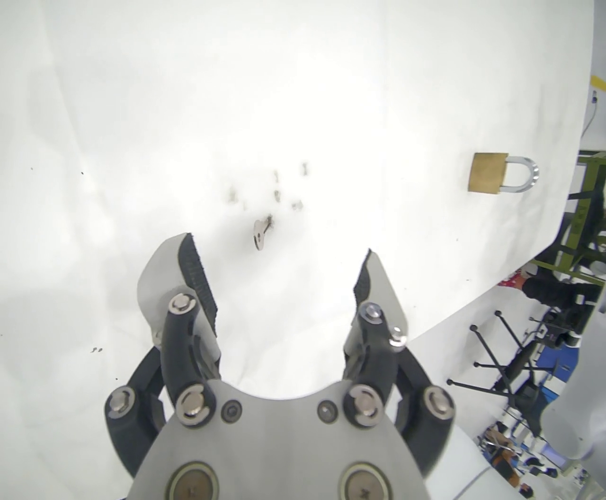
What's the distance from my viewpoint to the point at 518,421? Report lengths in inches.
148.7in
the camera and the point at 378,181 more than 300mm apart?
nope
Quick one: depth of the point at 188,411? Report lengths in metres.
0.056m
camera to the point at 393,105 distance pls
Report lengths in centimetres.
18.1cm
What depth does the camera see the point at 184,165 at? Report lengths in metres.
0.132m
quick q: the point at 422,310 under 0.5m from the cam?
yep
